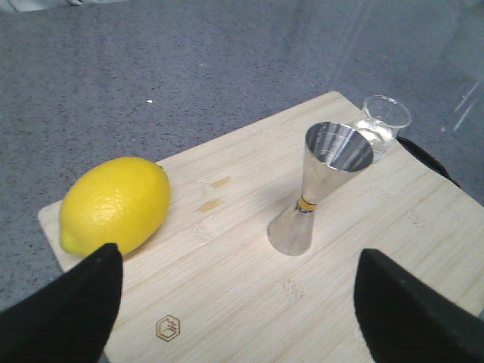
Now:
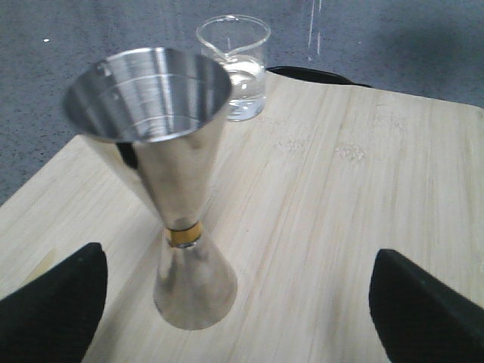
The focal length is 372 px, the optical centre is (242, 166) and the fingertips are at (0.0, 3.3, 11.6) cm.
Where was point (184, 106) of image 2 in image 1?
[346, 156]
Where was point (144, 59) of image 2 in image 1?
[345, 130]
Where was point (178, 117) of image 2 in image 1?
[340, 158]
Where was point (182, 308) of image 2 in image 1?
[281, 239]
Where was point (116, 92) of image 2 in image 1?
[324, 135]
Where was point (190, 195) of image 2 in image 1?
[325, 191]
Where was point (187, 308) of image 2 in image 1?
[283, 240]
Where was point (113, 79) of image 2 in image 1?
[326, 129]
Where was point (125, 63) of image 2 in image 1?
[336, 127]
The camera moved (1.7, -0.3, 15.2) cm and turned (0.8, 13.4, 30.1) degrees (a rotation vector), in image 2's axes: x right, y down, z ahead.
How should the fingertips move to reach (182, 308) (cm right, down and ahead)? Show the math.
Match in image 1: (281, 239)
Lens distortion: small
Corrected for the turn = (281, 239) rotated by (-0.8, -13.4, -30.1) degrees = (230, 237)
Shift in y = 237 - 308 = -71 px
Pixels from centre = 237 - 166 = 71 px
Depth = (focal length * move down - pixels from centre * move ahead) / shift = (372 * (-0.3) - 71 * 15.2) / (-71) = (-111.6 - 1079.2) / (-71) = -1190.8 / (-71) = 16.8 cm
Right of the camera = (x - centre x) * depth / focal length = (182 - 242) * 16.8 / 372 = -2.7 cm
Down from the camera = (y - centre y) * depth / focal length = (308 - 166) * 16.8 / 372 = 6.4 cm
From the fingertips = (right, down, depth) - fingertips = (-2.7, 6.4, 16.8) - (0.0, 3.3, 11.6) = (-2.7, 3.1, 5.2) cm
Would the fingertips close on that exact spot? no
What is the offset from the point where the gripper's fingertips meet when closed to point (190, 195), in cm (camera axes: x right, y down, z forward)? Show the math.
Match in image 1: (325, 191)
Lens distortion: small
Corrected for the turn = (325, 191) rotated by (-0.8, -13.4, -30.1) degrees = (243, 173)
Shift in x = 243 - 190 = 53 px
Pixels from centre = 243 - 242 = 1 px
Depth = (focal length * move right - pixels from centre * move ahead) / shift = (372 * 1.7 - 1 * 15.2) / 53 = (632.4 - 15.2) / 53 = 617.2 / 53 = 11.6 cm
Right of the camera = (x - centre x) * depth / focal length = (190 - 242) * 11.6 / 372 = -1.6 cm
Down from the camera = (y - centre y) * depth / focal length = (195 - 166) * 11.6 / 372 = 0.9 cm
From the fingertips = (right, down, depth) - fingertips = (-1.6, 0.9, 11.6) - (0.0, 3.3, 11.6) = (-1.6, -2.4, 0.0) cm
Would the fingertips close on that exact spot? no
